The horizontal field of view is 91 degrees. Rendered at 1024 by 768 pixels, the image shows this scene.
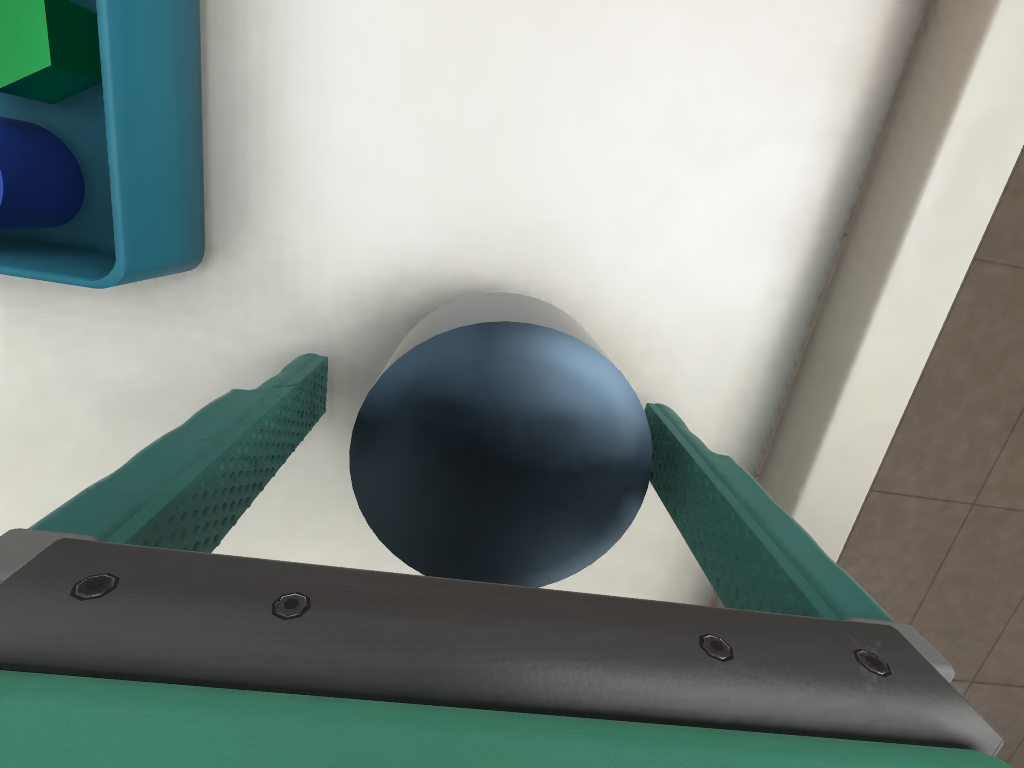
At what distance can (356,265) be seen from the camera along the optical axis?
202mm

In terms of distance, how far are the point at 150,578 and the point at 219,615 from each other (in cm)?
1.2

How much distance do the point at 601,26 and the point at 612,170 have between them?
0.156 feet

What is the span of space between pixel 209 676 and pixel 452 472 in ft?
0.304

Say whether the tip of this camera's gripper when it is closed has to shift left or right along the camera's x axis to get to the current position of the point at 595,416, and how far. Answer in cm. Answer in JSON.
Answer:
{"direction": "right", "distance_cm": 3.4}

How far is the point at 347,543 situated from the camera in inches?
9.62

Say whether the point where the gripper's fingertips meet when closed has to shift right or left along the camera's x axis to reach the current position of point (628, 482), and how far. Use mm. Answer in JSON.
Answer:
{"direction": "right", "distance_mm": 45}

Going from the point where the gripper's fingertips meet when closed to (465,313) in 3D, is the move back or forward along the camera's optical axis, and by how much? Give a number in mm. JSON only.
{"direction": "back", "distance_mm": 55}

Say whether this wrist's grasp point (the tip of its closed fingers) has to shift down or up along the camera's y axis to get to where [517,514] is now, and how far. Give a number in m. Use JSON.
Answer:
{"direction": "down", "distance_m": 0.030}

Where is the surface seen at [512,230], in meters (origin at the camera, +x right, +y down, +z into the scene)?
(0.000, -0.061, 0.200)

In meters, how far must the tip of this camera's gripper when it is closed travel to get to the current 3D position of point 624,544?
0.106

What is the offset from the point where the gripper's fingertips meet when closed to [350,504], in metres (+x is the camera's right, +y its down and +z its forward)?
(-0.066, 0.047, 0.029)

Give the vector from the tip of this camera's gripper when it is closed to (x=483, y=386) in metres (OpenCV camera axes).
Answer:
(0.002, -0.009, -0.069)

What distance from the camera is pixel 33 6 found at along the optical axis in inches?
5.86

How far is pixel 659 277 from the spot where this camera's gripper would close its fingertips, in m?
0.089

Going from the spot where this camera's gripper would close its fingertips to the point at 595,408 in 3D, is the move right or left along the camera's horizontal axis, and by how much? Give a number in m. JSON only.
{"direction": "right", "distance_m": 0.033}

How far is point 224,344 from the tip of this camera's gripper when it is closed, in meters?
0.113

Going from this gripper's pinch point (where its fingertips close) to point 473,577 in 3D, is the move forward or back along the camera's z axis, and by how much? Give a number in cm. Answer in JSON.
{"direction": "back", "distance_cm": 4.8}

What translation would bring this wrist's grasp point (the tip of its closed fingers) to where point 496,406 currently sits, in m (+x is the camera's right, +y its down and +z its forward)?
(0.006, -0.003, -0.067)

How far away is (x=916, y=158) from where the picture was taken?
6.98 inches
